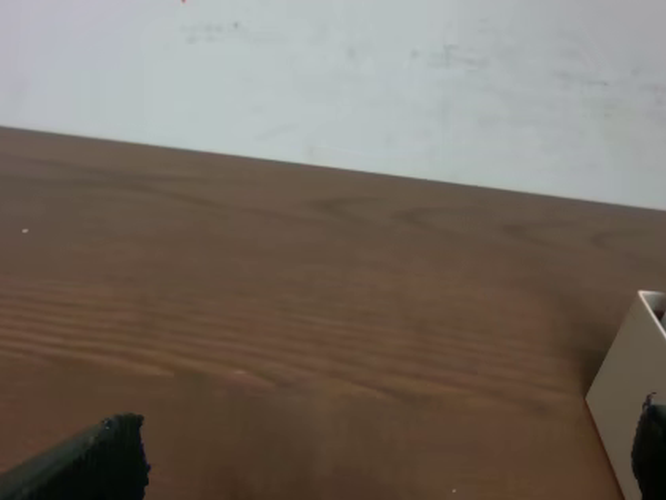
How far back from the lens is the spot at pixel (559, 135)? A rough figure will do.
57 cm
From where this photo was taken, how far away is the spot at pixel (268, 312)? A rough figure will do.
39 cm
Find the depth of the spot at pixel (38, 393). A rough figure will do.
31 cm
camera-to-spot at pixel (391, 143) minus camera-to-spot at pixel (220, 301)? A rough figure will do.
21 cm
